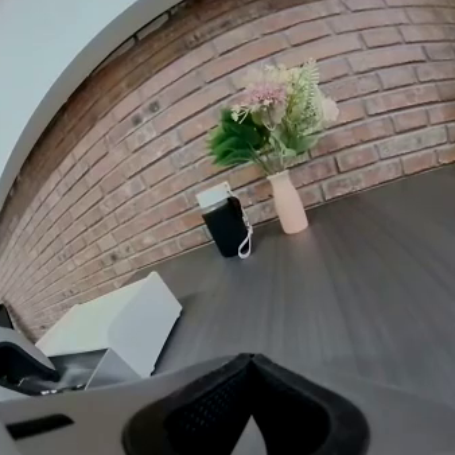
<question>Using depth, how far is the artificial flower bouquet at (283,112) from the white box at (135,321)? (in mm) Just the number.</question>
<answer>383</answer>
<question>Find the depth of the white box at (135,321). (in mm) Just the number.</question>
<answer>228</answer>
